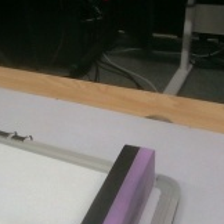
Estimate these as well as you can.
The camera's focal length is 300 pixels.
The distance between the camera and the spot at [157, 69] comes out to 195.6 cm.
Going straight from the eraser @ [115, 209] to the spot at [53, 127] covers 20.4 cm.
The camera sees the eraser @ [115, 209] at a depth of 22.2 cm.
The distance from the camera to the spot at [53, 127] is 40.2 cm.
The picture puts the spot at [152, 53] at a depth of 214.1 cm.
